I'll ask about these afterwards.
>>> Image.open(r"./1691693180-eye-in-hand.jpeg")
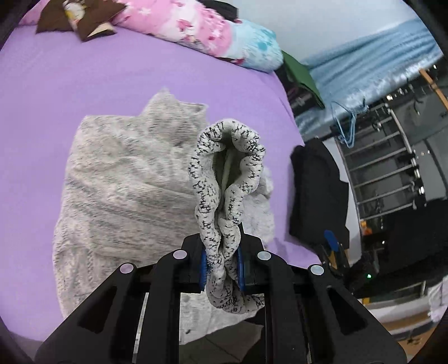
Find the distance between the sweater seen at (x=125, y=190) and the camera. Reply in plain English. The distance from the camera to the sweater seen at (x=125, y=190) is 29.2 cm.
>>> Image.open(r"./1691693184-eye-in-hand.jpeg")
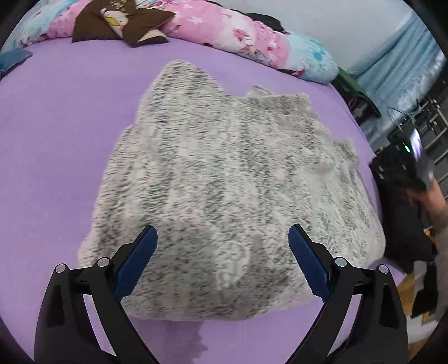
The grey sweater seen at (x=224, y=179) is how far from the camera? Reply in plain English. The camera is separated from the grey sweater seen at (x=224, y=179) by 18.2 cm.
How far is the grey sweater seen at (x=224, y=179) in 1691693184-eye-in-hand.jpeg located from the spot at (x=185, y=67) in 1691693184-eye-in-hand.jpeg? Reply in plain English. The direct distance between the grey sweater seen at (x=224, y=179) in 1691693184-eye-in-hand.jpeg and the spot at (x=185, y=67) in 1691693184-eye-in-hand.jpeg works out to 16.5 cm.
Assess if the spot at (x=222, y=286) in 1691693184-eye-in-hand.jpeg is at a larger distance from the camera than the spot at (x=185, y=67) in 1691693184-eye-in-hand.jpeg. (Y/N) N
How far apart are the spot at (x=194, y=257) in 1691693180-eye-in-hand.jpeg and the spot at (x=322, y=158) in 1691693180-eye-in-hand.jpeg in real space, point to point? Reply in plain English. The direct distance between the spot at (x=194, y=257) in 1691693180-eye-in-hand.jpeg and the spot at (x=322, y=158) in 1691693180-eye-in-hand.jpeg works out to 65.0 cm.
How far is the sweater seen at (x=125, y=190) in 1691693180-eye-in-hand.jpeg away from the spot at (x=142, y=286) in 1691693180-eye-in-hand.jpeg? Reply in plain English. The sweater seen at (x=125, y=190) in 1691693180-eye-in-hand.jpeg and the spot at (x=142, y=286) in 1691693180-eye-in-hand.jpeg are 27.5 cm apart.
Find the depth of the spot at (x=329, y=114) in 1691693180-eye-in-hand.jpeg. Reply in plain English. The camera is separated from the spot at (x=329, y=114) in 1691693180-eye-in-hand.jpeg by 96.0 cm.
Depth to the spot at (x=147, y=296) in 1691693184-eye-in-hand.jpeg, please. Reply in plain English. Relative to the camera, the spot at (x=147, y=296) in 1691693184-eye-in-hand.jpeg sits at a depth of 11.2 cm.
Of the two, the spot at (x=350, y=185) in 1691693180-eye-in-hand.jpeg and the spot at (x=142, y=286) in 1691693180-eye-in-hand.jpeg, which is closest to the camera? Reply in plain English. Between the spot at (x=142, y=286) in 1691693180-eye-in-hand.jpeg and the spot at (x=350, y=185) in 1691693180-eye-in-hand.jpeg, the nearer to the camera turns out to be the spot at (x=142, y=286) in 1691693180-eye-in-hand.jpeg.
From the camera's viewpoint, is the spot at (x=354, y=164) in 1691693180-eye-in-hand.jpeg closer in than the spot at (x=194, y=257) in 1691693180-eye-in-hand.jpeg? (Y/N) N
